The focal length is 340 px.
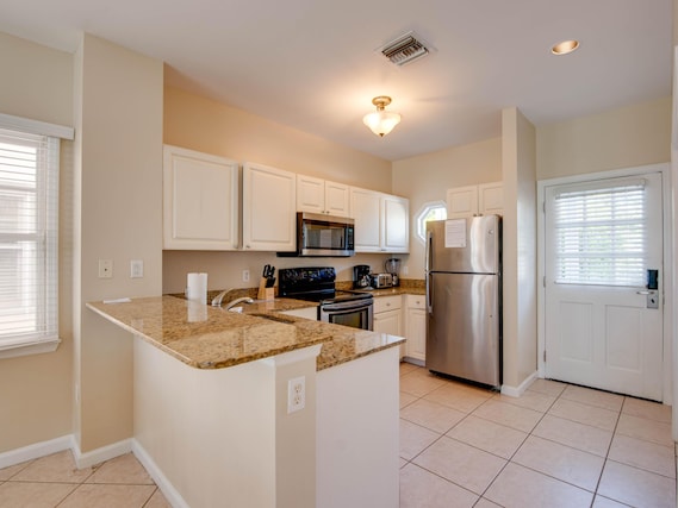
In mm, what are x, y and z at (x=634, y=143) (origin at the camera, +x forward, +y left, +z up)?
(3127, -2677, 1005)

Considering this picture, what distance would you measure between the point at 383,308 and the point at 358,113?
2077 mm

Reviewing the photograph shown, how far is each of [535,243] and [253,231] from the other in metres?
2.88

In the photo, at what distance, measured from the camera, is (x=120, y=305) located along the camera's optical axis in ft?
6.28

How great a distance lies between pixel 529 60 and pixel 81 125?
2.97 meters

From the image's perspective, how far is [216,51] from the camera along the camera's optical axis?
2272mm

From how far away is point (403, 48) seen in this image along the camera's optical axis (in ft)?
7.24

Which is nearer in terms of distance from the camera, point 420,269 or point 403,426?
point 403,426

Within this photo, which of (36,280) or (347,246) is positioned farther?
(347,246)

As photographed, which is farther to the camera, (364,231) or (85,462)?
(364,231)

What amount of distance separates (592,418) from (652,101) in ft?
9.05

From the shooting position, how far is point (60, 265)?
2180mm

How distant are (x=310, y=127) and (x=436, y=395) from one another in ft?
9.81

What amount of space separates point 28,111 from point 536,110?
13.0 feet

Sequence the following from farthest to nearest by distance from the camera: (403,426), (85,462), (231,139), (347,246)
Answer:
(347,246) → (231,139) → (403,426) → (85,462)

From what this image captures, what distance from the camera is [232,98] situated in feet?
9.75

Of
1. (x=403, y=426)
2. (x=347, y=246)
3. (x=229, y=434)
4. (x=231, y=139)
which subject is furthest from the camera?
(x=347, y=246)

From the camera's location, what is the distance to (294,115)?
335 centimetres

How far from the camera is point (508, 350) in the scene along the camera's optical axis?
10.5 ft

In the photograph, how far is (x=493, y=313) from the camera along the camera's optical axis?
10.6 feet

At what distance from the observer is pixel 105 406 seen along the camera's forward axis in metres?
2.13

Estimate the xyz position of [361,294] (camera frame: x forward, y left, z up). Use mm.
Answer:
(3571, -236, -424)

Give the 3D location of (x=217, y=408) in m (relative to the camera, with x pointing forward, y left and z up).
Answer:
(1.40, 0.50, -0.64)
